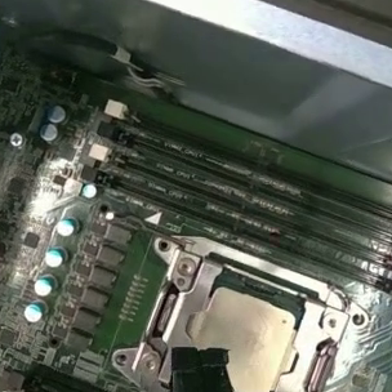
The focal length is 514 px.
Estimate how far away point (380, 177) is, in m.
0.223
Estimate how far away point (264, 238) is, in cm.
23.2
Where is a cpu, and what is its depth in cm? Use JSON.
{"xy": [250, 326], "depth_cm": 22.5}
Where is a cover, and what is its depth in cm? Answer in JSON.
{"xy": [169, 307], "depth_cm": 22.9}
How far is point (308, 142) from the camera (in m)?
0.214
